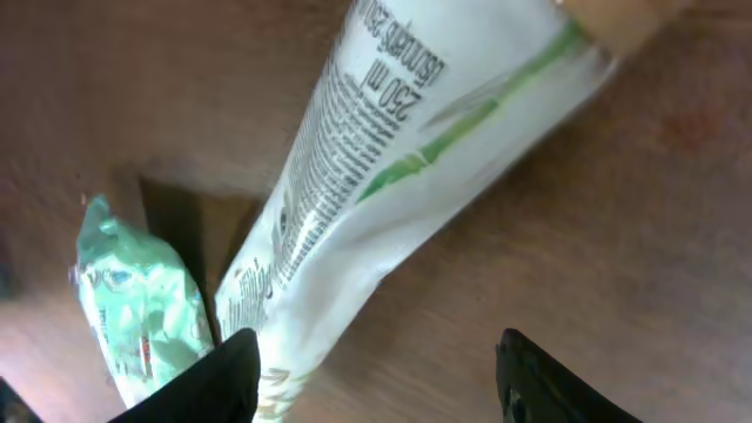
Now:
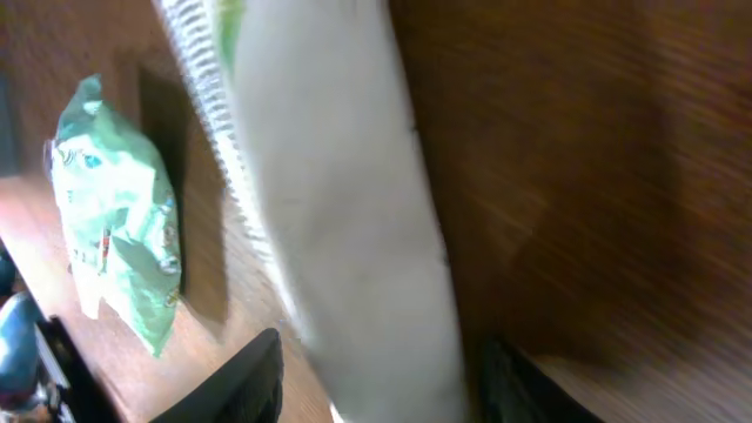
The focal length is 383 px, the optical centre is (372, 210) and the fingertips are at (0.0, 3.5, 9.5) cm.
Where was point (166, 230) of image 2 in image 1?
[198, 323]
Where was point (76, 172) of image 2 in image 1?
[107, 290]
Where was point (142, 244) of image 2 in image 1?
[181, 342]
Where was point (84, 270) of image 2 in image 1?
[128, 381]
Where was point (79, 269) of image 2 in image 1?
[123, 381]
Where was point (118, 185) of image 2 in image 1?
[149, 293]
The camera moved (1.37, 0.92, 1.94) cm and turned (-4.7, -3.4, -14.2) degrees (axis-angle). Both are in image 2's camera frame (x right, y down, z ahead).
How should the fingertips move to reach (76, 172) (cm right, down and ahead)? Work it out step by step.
Same point in image 1: (107, 290)
Lens distortion: small
Corrected for the turn = (107, 290) rotated by (4.7, 3.4, 14.2) degrees = (134, 194)
Disparity in x = 134 − 76 = 58 px
Pixels from centre = 134 − 372 = -238 px
Depth = (focal length × move right − pixels from centre × move ahead) / disparity = (383 × 1.37 − (-238) × 1.94) / 58 = (524.71 − (-461.72)) / 58 = 986.43 / 58 = 17.0 cm
Right of the camera ≈ -13.3 cm
Down from the camera ≈ -1.7 cm
Offset = (right, down, depth) − fingertips = (-13.3, -1.7, 17.0) − (0.0, 3.5, 9.5) = (-13.3, -5.2, 7.5) cm
Between the fingers? no
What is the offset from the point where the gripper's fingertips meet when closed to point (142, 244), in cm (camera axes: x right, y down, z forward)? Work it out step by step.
Same point in image 1: (181, 342)
Lens distortion: small
Corrected for the turn = (181, 342) rotated by (4.7, 3.4, 14.2) degrees = (190, 260)
Disparity in x = 190 − 142 = 48 px
Pixels from centre = 190 − 372 = -182 px
Depth = (focal length × move right − pixels from centre × move ahead) / disparity = (383 × 1.37 − (-182) × 1.94) / 48 = (524.71 − (-353.08)) / 48 = 877.79 / 48 = 18.3 cm
Right of the camera = (x − centre x) × depth / focal length = (142 − 372) × 18.3 / 383 = -11.0 cm
Down from the camera = (y − centre y) × depth / focal length = (244 − 210) × 18.3 / 383 = 1.6 cm
Offset = (right, down, depth) − fingertips = (-11.0, 1.6, 18.3) − (0.0, 3.5, 9.5) = (-11.0, -1.9, 8.8) cm
Between the fingers? no
